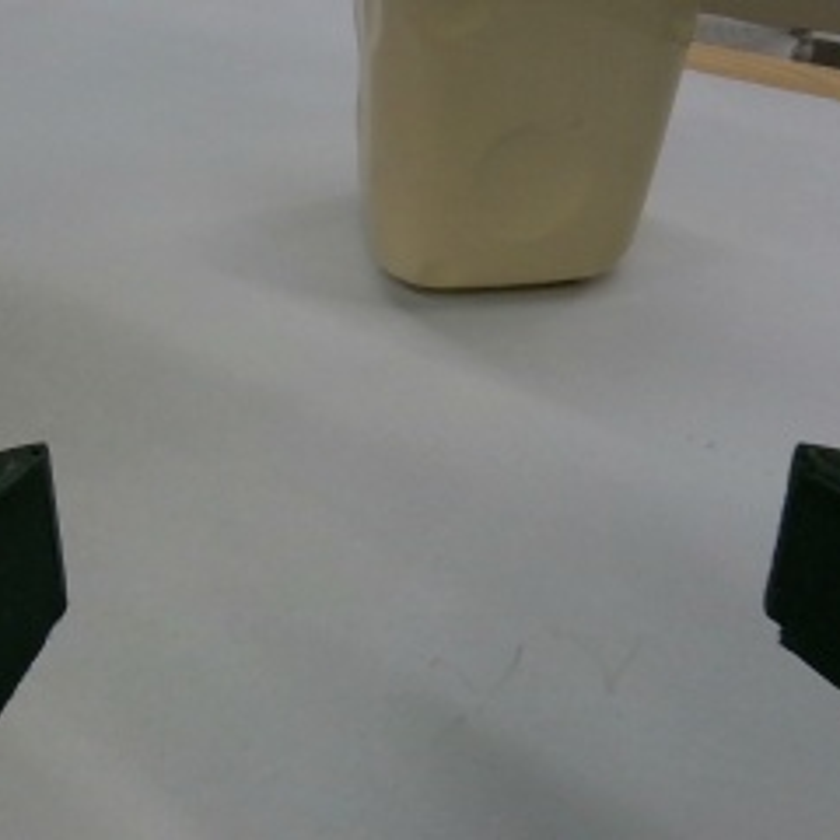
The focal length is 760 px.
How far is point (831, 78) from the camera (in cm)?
39.6
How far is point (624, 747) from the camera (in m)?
0.141
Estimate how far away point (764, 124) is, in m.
0.318
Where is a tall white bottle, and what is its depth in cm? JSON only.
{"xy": [519, 89], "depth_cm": 19.0}
